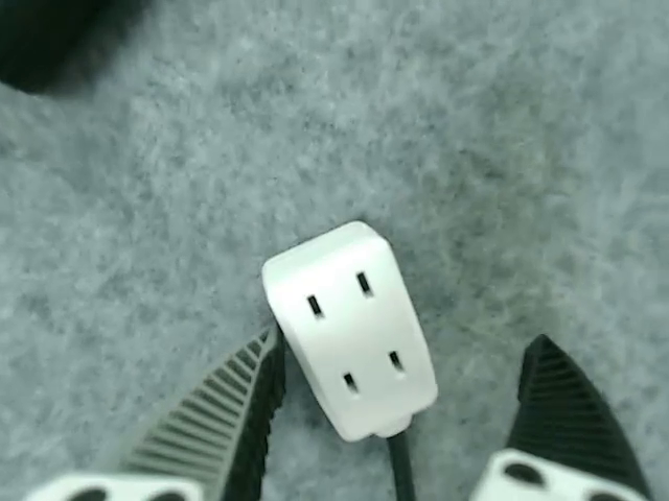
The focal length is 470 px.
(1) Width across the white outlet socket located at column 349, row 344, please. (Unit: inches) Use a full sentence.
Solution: In reality, the white outlet socket located at column 349, row 344 is 1.1 inches wide.
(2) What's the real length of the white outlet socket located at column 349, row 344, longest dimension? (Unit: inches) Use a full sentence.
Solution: The object referred to as the white outlet socket located at column 349, row 344 is roughly 2.1 inches long.
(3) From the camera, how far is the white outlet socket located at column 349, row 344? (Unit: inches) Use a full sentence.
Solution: The distance between the lens and the white outlet socket located at column 349, row 344 is 4.1 inches.
